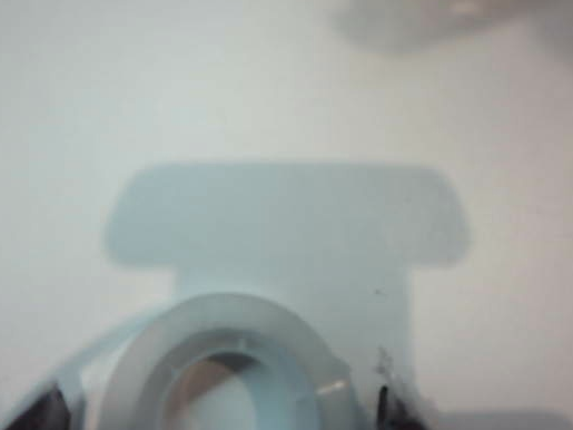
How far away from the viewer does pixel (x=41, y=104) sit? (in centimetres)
11.9 cm
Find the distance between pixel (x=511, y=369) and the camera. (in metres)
0.116 m
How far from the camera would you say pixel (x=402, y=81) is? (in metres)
0.130 m
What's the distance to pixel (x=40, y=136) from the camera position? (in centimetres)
11.7 cm
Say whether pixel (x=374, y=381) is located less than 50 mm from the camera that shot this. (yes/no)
no
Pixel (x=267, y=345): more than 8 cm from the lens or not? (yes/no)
yes
